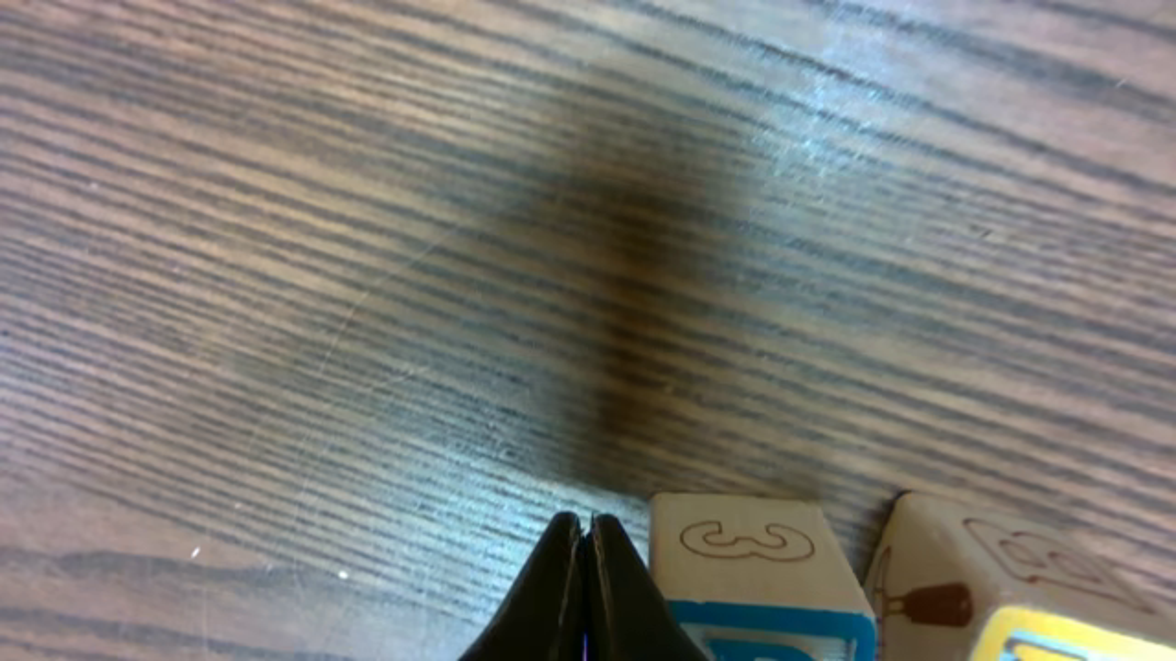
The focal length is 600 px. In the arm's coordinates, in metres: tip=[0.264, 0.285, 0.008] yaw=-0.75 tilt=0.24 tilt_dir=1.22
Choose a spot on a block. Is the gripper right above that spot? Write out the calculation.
Block: at (989, 590)
Going straight down, the gripper lands at: (590, 498)
Gap right in the picture ≈ 0.054 m
Gap up in the picture ≈ 0.005 m (measured in the arm's xy plane; from this camera angle, the point appears below the landing spot)
Picture right, in the arm's axes = (cos(yaw), sin(yaw)) = (cos(-0.75), sin(-0.75)) = (0.732, -0.682)
Picture up, in the arm's axes = (-sin(yaw), cos(yaw)) = (0.682, 0.732)
Move = gap right · picture right + gap up · picture up = 0.054 · (0.732, -0.682) + 0.005 · (0.682, 0.732) = (0.043, -0.033) m
Goal = tip + move = (0.264, 0.285) + (0.043, -0.033) = (0.307, 0.252) m
Distance to move = √(0.043² + (-0.033)²) = 0.054 m
Lined up (within 0.02 m)? 0.054 ≥ 0.02, so no
